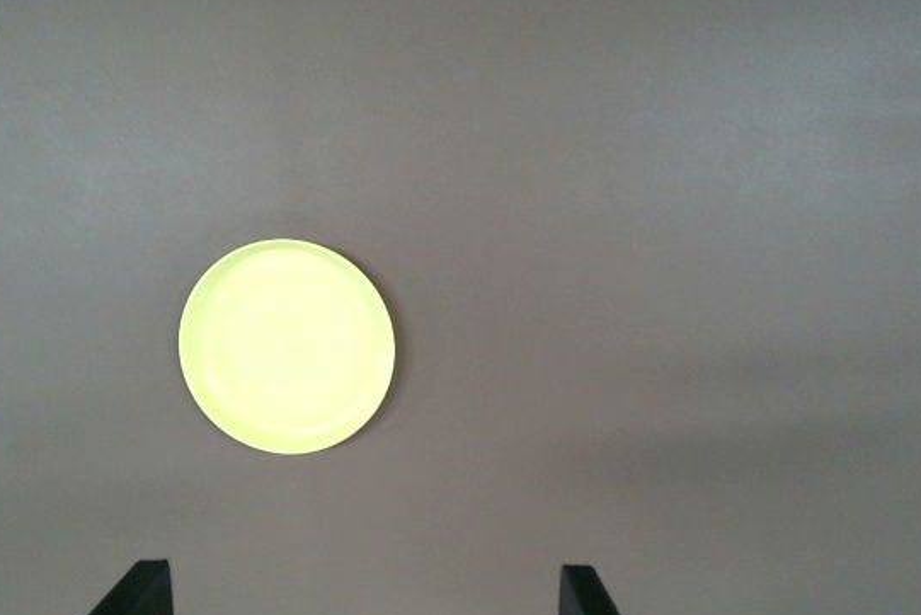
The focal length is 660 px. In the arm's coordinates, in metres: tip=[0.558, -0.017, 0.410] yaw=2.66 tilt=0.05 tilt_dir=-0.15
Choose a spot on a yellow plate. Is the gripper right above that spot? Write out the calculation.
Yellow plate: at (285, 339)
Where the gripper would land: (423, 348)
Offset right in the image ≈ -0.119 m
Offset up in the image ≈ 0.009 m
Image right, in the arm's axes = (cos(yaw), sin(yaw)) = (cos(2.66), sin(2.66)) = (-0.886, 0.463)
Image up, in the arm's axes = (-sin(yaw), cos(yaw)) = (-0.463, -0.886)
Move = offset right × image right + offset up × image up = -0.119 × (-0.886, 0.463) + 0.009 × (-0.463, -0.886) = (0.101, -0.063) m
Target = tip + move = (0.558, -0.017) + (0.101, -0.063) = (0.659, -0.080) m
Distance to move = √(0.101² + (-0.063)²) = 0.119 m
Lined up (within 0.02 m)? 0.119 ≥ 0.02, so no
